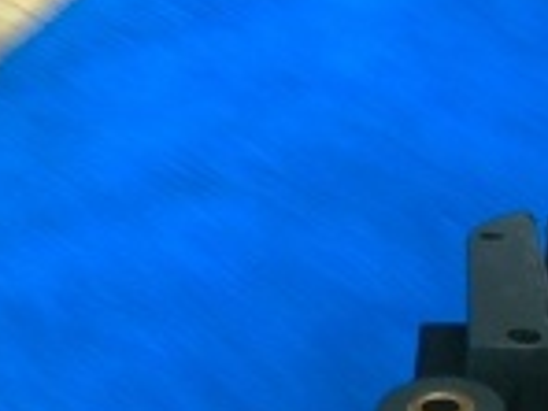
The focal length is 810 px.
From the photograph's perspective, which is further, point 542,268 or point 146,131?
point 146,131

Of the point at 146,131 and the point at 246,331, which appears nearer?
the point at 246,331

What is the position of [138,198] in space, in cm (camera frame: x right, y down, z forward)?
(-2.6, -0.1, 17.4)

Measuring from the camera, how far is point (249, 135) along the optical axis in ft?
0.588

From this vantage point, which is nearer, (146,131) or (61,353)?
(61,353)

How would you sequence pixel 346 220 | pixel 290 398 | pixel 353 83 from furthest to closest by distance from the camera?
pixel 353 83 > pixel 346 220 > pixel 290 398

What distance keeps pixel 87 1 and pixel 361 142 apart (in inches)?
3.35

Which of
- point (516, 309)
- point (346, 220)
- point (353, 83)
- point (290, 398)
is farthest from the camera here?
point (353, 83)

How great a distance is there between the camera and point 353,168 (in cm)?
16.9

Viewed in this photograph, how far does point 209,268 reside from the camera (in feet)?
0.527

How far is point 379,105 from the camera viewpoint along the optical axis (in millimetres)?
178

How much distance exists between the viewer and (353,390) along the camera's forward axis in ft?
0.458

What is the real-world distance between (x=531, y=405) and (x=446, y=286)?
7.5 cm

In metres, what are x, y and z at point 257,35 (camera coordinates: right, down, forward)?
(-0.003, -0.040, 0.199)

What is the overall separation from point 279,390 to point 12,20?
0.125 meters

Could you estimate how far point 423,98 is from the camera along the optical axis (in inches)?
6.97

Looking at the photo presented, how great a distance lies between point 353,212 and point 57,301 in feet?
0.188

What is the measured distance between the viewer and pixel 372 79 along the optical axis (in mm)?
183

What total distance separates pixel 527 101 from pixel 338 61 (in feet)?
0.146

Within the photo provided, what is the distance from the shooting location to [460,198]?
160mm

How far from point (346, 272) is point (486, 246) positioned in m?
0.060

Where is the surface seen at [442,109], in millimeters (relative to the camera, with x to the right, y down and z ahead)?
(37, -21, 174)

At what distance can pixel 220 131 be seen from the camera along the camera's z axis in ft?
0.594
